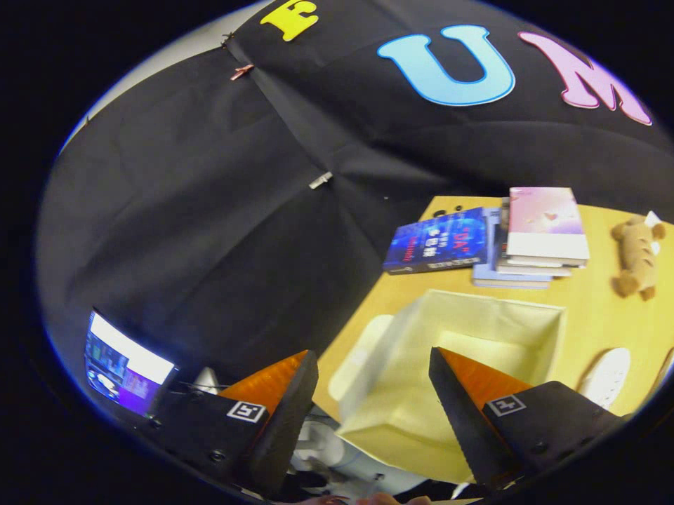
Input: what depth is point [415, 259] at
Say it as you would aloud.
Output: fifty-three centimetres
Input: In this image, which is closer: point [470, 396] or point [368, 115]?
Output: point [470, 396]
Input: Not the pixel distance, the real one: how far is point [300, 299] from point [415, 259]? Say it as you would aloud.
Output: fifty-four centimetres
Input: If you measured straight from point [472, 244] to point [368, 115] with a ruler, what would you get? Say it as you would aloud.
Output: sixty-one centimetres
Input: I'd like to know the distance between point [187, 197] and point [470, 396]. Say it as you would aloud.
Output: eighty-five centimetres
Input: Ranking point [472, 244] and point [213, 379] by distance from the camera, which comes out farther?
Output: point [213, 379]
